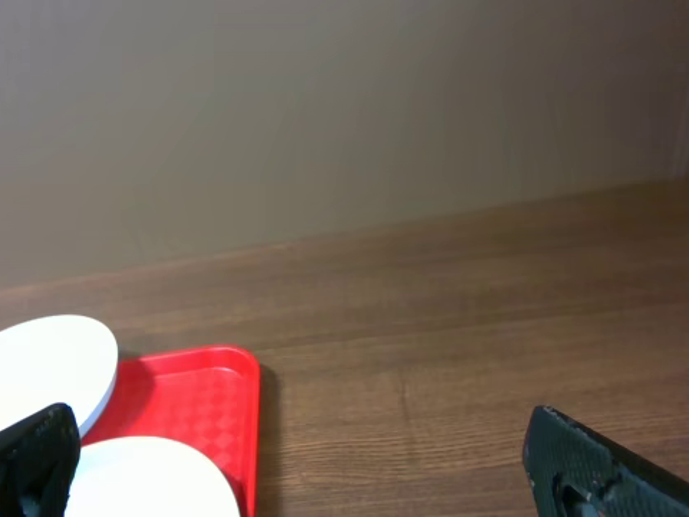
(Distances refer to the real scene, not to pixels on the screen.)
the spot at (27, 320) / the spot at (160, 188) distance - 22 centimeters
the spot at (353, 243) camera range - 60 centimeters
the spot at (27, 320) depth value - 52 centimeters
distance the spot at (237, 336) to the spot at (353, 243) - 21 centimeters
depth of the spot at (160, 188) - 58 centimeters
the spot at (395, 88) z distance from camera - 56 centimeters
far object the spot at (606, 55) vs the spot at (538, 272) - The spot at (606, 55)
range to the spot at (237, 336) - 45 centimeters
